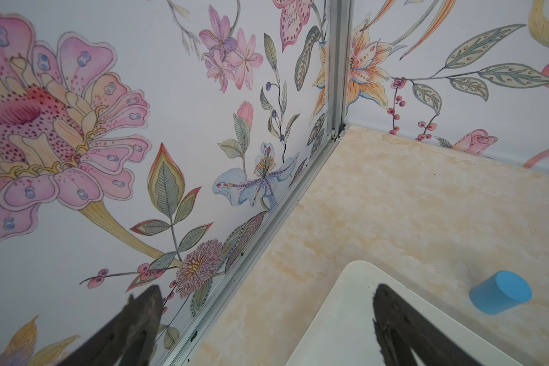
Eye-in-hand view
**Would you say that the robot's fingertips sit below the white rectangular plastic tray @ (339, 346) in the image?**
no

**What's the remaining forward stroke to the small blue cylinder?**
8.9 centimetres

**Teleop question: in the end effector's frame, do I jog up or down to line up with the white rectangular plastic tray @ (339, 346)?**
down

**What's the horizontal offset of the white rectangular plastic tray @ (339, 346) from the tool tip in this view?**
right by 8.7 centimetres

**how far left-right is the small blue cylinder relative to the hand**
right by 25.1 centimetres

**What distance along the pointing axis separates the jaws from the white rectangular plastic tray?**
8.5 centimetres

